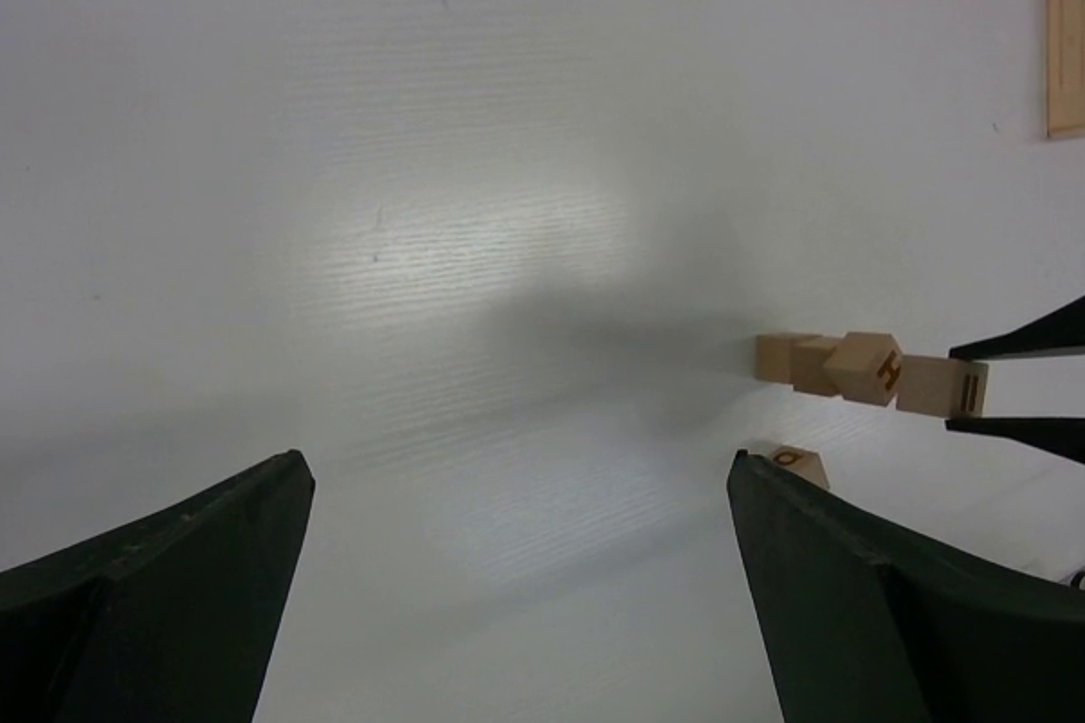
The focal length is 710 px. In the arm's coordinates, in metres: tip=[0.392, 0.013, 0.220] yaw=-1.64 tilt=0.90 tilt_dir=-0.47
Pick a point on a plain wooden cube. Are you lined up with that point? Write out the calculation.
Plain wooden cube: pixel (939, 386)
Spot straight below the gripper: (340, 397)
Error right in the image ≈ 0.276 m
Error up in the image ≈ 0.001 m
Image right, in the arm's axes = (cos(yaw), sin(yaw)) = (cos(-1.64), sin(-1.64)) = (-0.069, -0.998)
Image up, in the arm's axes = (-sin(yaw), cos(yaw)) = (0.998, -0.069)
Move = error right * image right + error up * image up = 0.276 * (-0.069, -0.998) + 0.001 * (0.998, -0.069) = (-0.018, -0.276) m
Goal = tip + move = (0.392, 0.013) + (-0.018, -0.276) = (0.374, -0.263) m
Distance to move = sqrt((-0.018)^2 + (-0.276)^2) = 0.277 m
Lined up (within 0.02 m)? 0.277 >= 0.02, so no
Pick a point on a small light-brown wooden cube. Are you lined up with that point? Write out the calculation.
Small light-brown wooden cube: pixel (775, 347)
Spot straight below the gripper: (340, 397)
Error right in the image ≈ 0.268 m
Error up in the image ≈ 0.020 m
Image right, in the arm's axes = (cos(yaw), sin(yaw)) = (cos(-1.64), sin(-1.64)) = (-0.069, -0.998)
Image up, in the arm's axes = (-sin(yaw), cos(yaw)) = (0.998, -0.069)
Move = error right * image right + error up * image up = 0.268 * (-0.069, -0.998) + 0.020 * (0.998, -0.069) = (0.001, -0.269) m
Goal = tip + move = (0.392, 0.013) + (0.001, -0.269) = (0.393, -0.256) m
Distance to move = sqrt(0.001^2 + (-0.269)^2) = 0.269 m
Lined up (within 0.02 m)? 0.269 >= 0.02, so no
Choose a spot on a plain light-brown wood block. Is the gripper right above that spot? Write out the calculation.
Plain light-brown wood block: pixel (811, 354)
Spot straight below the gripper: (340, 397)
Error right in the image ≈ 0.269 m
Error up in the image ≈ 0.016 m
Image right, in the arm's axes = (cos(yaw), sin(yaw)) = (cos(-1.64), sin(-1.64)) = (-0.069, -0.998)
Image up, in the arm's axes = (-sin(yaw), cos(yaw)) = (0.998, -0.069)
Move = error right * image right + error up * image up = 0.269 * (-0.069, -0.998) + 0.016 * (0.998, -0.069) = (-0.003, -0.270) m
Goal = tip + move = (0.392, 0.013) + (-0.003, -0.270) = (0.389, -0.257) m
Distance to move = sqrt((-0.003)^2 + (-0.270)^2) = 0.270 m
Lined up (within 0.02 m)? 0.270 >= 0.02, so no
